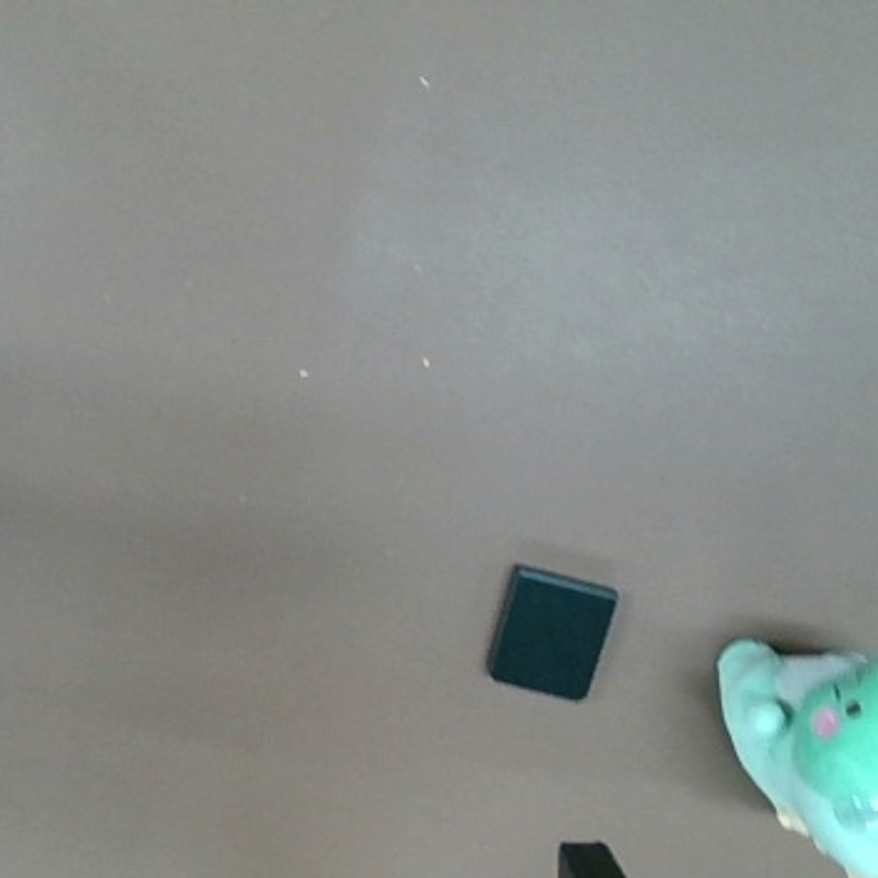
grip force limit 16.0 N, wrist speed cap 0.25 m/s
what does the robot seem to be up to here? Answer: maybe picking up a small object, but it's not clear
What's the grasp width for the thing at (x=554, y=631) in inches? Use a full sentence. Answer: The span of the thing at (x=554, y=631) from edge to edge is 2.8 inches.
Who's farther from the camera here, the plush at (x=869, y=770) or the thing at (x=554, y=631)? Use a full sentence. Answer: Comparing the thing at (x=554, y=631) and the plush at (x=869, y=770), the more distant object is the thing at (x=554, y=631).
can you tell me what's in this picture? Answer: a plain grayish-brown surface with a few pale specks, a flat dark square object, part of a mint green toy with a pink cheek at the right edge, and a bit of something black at the bottom.
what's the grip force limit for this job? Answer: 16.0 N
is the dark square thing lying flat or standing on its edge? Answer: it's lying flat on the surface.
